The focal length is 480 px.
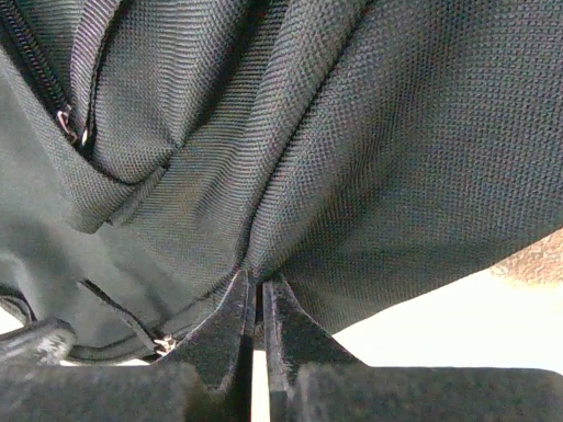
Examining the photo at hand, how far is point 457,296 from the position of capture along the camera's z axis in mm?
149

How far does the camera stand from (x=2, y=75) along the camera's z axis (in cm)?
18.7

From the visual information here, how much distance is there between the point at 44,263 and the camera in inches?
9.83

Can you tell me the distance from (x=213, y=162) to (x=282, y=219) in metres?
0.03

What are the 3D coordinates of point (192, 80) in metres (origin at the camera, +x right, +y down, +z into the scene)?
(-0.023, -0.034, 0.125)

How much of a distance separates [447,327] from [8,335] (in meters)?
0.19

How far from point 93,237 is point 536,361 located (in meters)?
0.18

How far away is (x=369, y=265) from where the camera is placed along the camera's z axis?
0.469ft

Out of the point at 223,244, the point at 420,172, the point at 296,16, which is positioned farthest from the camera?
the point at 223,244

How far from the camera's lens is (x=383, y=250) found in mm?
138

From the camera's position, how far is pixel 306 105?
11.4cm

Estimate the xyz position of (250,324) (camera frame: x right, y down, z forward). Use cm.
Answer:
(-0.6, 2.3, 9.7)

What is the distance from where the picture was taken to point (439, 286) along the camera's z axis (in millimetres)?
137

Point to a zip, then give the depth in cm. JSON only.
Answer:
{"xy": [65, 124], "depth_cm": 16.6}

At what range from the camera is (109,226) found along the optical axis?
0.639 feet

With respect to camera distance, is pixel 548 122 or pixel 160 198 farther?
pixel 160 198

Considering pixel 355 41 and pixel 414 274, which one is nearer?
pixel 355 41

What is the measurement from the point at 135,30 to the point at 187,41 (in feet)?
0.08
